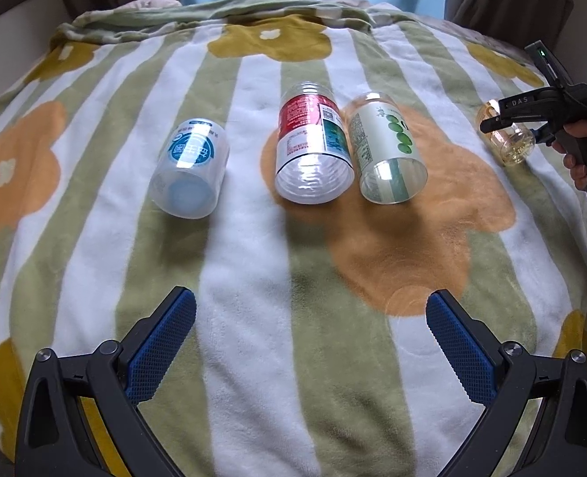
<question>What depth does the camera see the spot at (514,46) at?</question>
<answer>25.0 inches</answer>
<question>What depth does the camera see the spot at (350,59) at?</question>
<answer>15.6 inches</answer>
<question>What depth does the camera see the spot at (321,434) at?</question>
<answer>5.6 inches</answer>
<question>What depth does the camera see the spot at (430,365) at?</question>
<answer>6.5 inches</answer>
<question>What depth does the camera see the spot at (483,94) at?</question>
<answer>13.9 inches</answer>
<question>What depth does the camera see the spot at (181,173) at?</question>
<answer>7.4 inches</answer>
